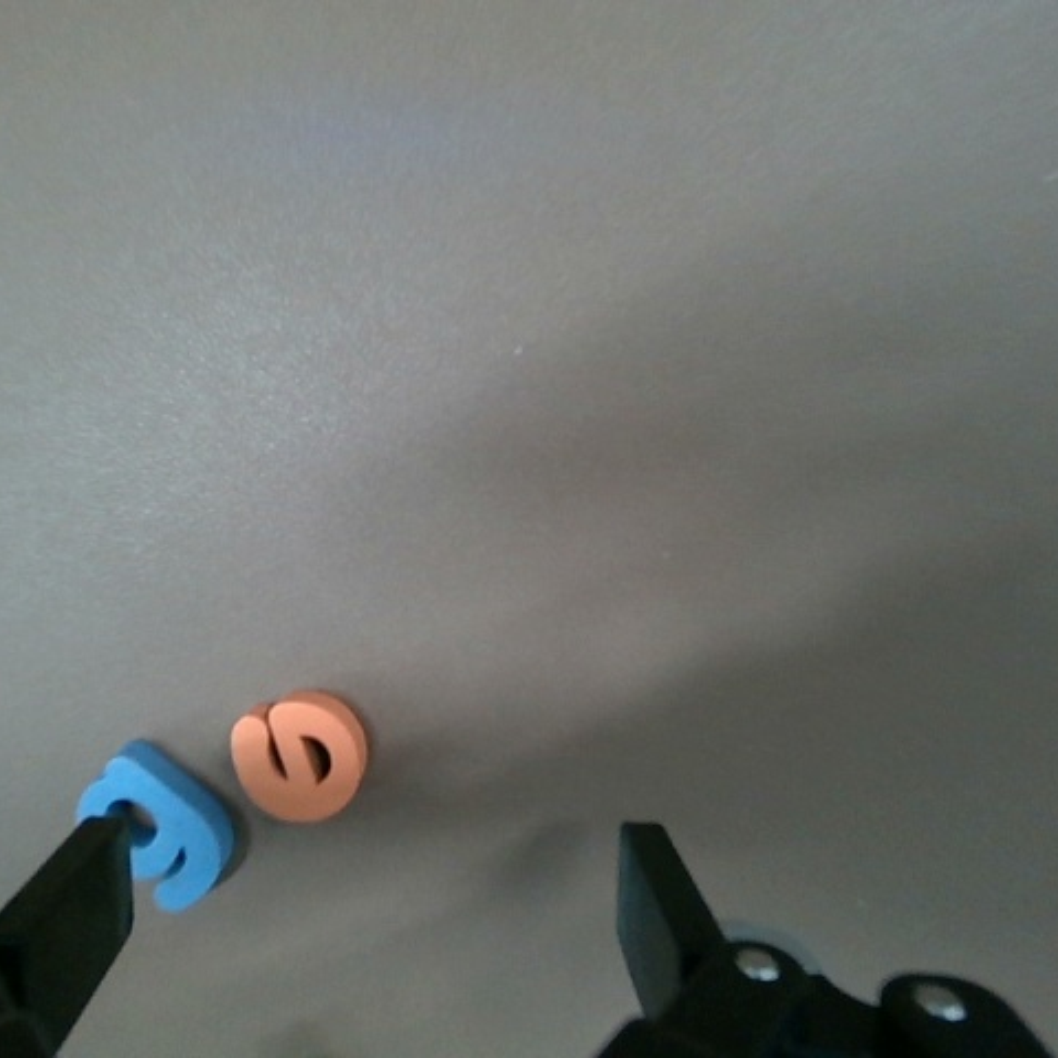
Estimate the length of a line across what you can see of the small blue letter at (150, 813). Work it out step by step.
Actual size ≈ 3.3 cm
Edges: (105, 768), (217, 880)
Size in pixels = √((217 - 105)² + (880 - 768)²) = 158 px
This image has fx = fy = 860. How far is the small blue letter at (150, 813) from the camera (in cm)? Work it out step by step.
Depth = focal length · actual size / size in pixels = 860 · 3.3 / 158 = 18.0 cm
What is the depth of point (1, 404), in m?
0.174
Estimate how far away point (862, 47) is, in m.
0.146
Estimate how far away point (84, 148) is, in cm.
16.4
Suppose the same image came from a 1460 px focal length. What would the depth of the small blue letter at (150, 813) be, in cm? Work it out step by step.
Depth = focal length · actual size / size in pixels = 1460 · 3.3 / 158 = 30.5 cm
